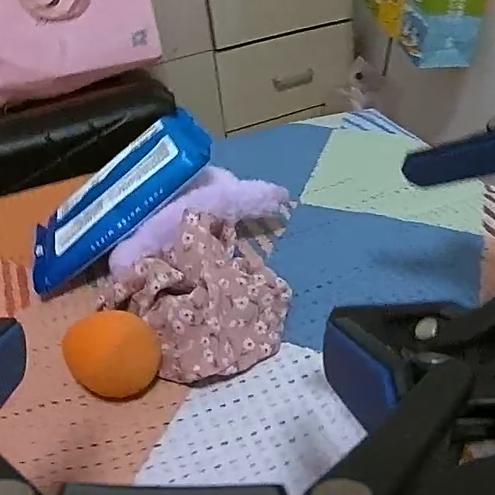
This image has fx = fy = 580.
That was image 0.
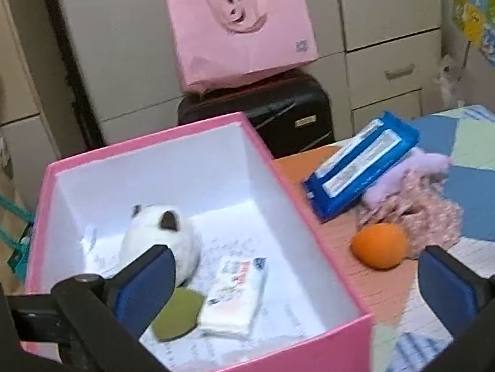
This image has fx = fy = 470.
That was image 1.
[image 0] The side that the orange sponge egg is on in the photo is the left.
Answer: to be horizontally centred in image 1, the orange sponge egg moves left.
